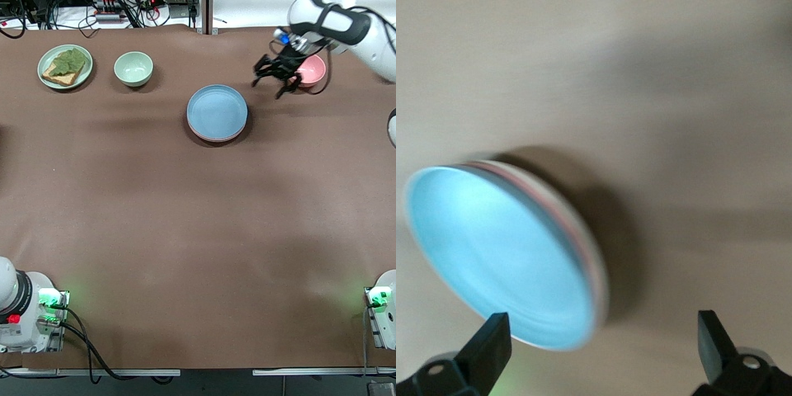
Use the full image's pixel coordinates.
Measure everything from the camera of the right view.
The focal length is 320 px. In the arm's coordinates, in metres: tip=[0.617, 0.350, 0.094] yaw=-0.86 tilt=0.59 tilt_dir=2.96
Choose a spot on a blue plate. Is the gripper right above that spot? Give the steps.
Blue plate: pixel (496, 257)
Spot straight below the gripper: (670, 225)
Gap right in the image ≈ -0.170 m
Gap up in the image ≈ -0.069 m
Image right, in the arm's axes = (cos(yaw), sin(yaw)) = (cos(-0.86), sin(-0.86)) = (0.652, -0.758)
Image up, in the arm's axes = (-sin(yaw), cos(yaw)) = (0.758, 0.652)
Move = gap right · image right + gap up · image up = -0.170 · (0.652, -0.758) + (-0.069) · (0.758, 0.652) = (-0.163, 0.084) m
New position = tip + move = (0.617, 0.350) + (-0.163, 0.084) = (0.454, 0.434) m
Length of the move = √((-0.163)² + 0.084²) = 0.183 m
Lined up (within 0.02 m)? 0.183 ≥ 0.02, so no
